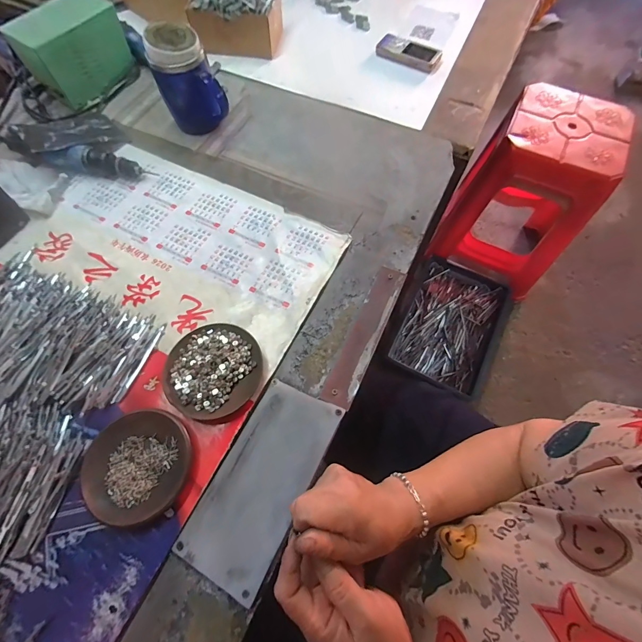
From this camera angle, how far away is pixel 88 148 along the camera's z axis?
0.532 m

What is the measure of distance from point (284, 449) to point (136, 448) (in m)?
0.167

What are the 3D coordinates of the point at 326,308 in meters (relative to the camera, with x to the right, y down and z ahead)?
(0.007, -0.017, 0.444)

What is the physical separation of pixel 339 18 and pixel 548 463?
94.8cm

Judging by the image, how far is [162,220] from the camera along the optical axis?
512 millimetres

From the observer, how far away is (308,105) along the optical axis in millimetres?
616

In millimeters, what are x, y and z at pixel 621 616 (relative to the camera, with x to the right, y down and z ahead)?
(163, 161, 180)

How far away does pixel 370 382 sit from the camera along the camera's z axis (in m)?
0.509

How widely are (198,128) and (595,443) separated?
2.263ft

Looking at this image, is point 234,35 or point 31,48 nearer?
point 31,48

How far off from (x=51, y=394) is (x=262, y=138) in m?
0.494

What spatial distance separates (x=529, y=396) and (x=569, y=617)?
3.219 ft

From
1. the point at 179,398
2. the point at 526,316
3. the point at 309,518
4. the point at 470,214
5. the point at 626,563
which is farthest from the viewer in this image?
the point at 526,316

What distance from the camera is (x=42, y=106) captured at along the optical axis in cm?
58.8

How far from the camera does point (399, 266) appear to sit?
46.8 cm

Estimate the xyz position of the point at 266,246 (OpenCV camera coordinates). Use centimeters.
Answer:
(-8.0, -10.9, 48.8)

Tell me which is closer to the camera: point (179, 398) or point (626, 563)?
point (626, 563)

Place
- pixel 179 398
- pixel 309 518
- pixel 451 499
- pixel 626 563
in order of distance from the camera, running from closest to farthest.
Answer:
pixel 626 563 < pixel 309 518 < pixel 451 499 < pixel 179 398

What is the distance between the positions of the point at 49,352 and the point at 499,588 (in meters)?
0.502

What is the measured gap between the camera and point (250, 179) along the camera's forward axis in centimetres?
54.1

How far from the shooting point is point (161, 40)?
480 mm

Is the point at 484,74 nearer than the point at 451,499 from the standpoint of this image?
No

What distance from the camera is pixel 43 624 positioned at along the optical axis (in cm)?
31.1
